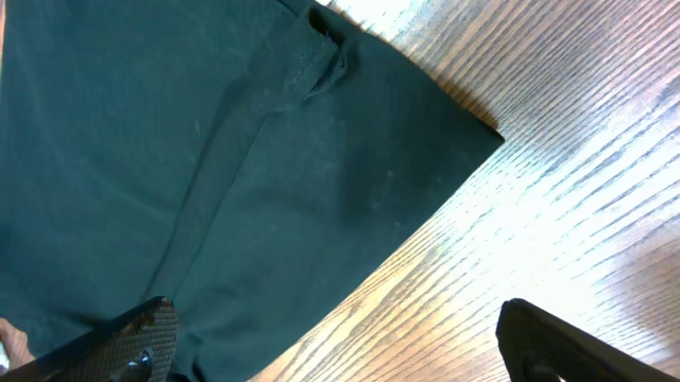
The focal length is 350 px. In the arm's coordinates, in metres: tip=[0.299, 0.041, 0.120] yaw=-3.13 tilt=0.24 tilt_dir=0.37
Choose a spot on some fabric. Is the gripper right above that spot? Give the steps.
Fabric: at (237, 149)
Spot straight below the gripper: (386, 145)
Offset right in the picture ~ -0.100 m
Offset up in the picture ~ -0.013 m
Picture right, in the arm's axes = (cos(yaw), sin(yaw)) = (cos(-3.13), sin(-3.13)) = (-1.000, -0.012)
Picture up, in the arm's axes = (-sin(yaw), cos(yaw)) = (0.012, -1.000)
Move = offset right * picture right + offset up * picture up = -0.100 * (-1.000, -0.012) + (-0.013) * (0.012, -1.000) = (0.100, 0.014) m
Target = tip + move = (0.299, 0.041) + (0.100, 0.014) = (0.399, 0.055) m
Distance to move = sqrt(0.100**2 + 0.014**2) = 0.101 m
Lined up (within 0.02 m)? 0.101 >= 0.02, so no
